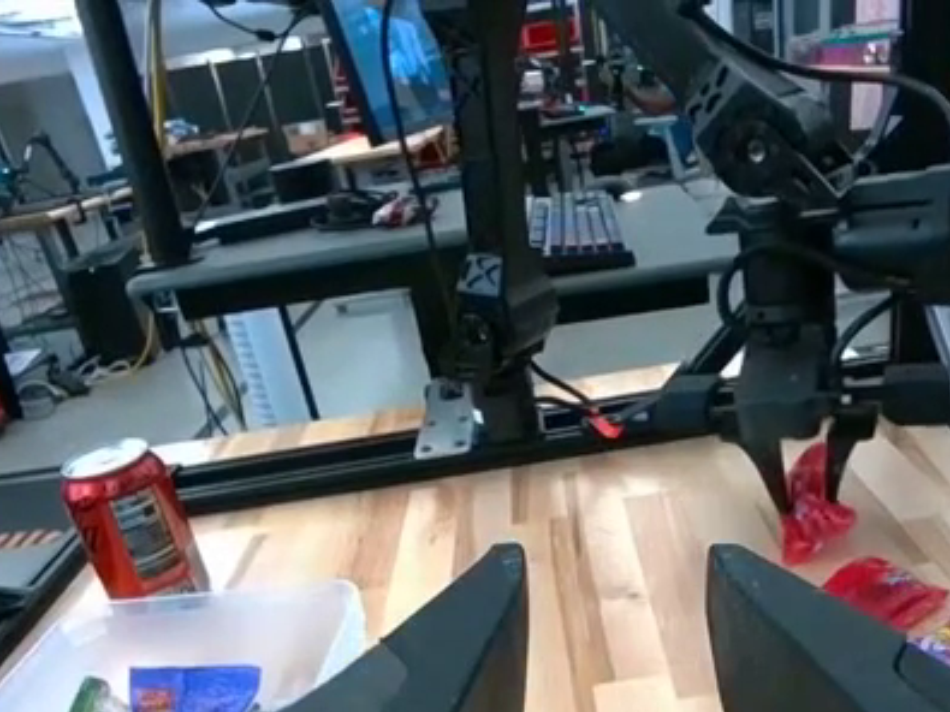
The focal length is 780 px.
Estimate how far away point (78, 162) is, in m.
4.782
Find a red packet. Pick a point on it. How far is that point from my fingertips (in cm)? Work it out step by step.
Where the fingertips would meet: at (620, 577), depth ≈ 11.0 cm
Red packet: at (869, 580), depth ≈ 46.5 cm
Ahead = object depth - fingertip depth = 46.5 - 11.0 = 35.5 cm
Right of the fingertips ≈ 18.2 cm
Down from the fingertips ≈ 6.5 cm
Total distance = sqrt(ahead^2 + right^2 + down^2) = sqrt(35.5^2 + 18.2^2 + 6.5^2) = 40.4 cm
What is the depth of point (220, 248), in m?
1.075
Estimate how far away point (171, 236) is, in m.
1.008
